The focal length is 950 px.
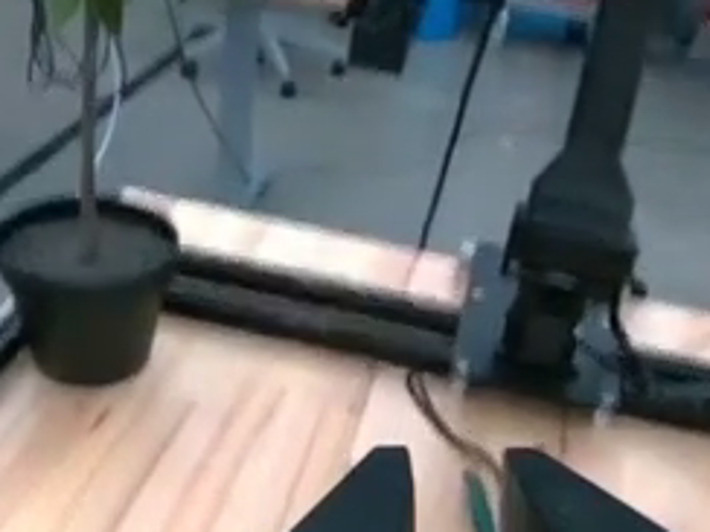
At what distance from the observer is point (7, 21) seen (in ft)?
12.638

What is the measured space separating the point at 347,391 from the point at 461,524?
147 mm

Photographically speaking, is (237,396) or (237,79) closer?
(237,396)

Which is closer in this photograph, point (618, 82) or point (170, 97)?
point (618, 82)

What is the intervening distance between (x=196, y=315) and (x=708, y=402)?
1.292 ft

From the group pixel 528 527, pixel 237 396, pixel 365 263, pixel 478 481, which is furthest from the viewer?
pixel 365 263

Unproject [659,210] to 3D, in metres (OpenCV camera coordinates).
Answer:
(1.020, -0.182, 3.157)

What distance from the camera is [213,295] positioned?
0.747 meters

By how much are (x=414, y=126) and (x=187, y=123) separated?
2.790ft

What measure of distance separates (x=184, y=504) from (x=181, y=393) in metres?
0.110

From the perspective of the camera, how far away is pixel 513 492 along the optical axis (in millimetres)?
92

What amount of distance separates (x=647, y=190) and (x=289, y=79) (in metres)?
1.372

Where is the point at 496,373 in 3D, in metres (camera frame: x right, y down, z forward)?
(0.105, 0.081, 0.697)

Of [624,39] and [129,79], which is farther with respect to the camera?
[129,79]

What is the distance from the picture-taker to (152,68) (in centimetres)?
348.7

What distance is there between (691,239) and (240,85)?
1488 mm

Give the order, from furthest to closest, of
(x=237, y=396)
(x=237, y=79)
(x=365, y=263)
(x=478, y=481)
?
(x=237, y=79) → (x=365, y=263) → (x=237, y=396) → (x=478, y=481)

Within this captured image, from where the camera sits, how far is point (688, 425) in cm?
69.3

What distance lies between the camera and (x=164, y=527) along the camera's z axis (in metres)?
0.548

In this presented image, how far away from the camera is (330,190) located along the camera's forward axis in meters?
2.976

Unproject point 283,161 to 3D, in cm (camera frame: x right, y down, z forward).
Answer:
(-23.1, -33.7, 312.1)

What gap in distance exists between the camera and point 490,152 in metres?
3.430

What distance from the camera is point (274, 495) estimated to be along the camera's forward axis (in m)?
0.583
